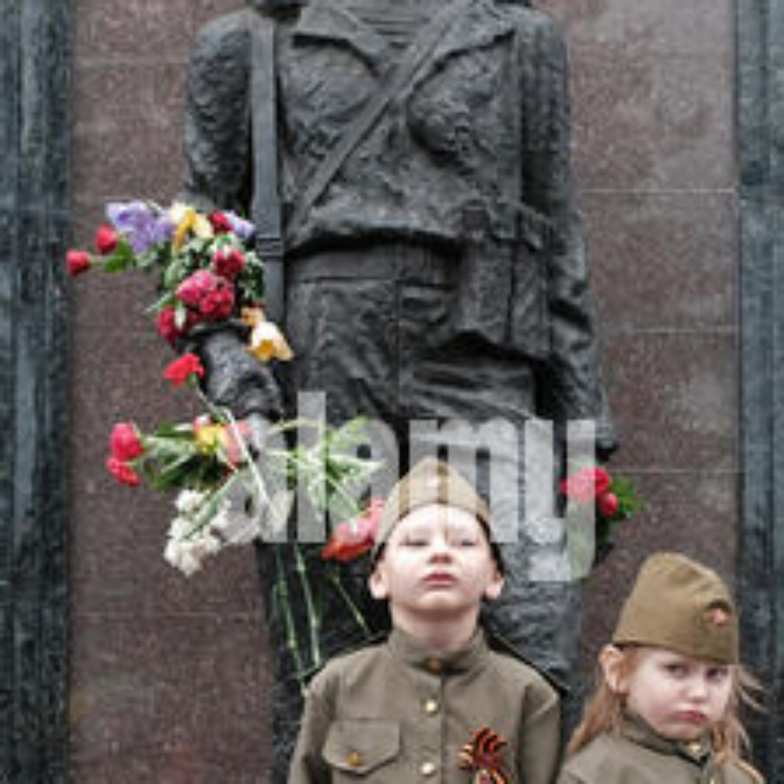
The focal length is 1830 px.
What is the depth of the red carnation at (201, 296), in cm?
472.3
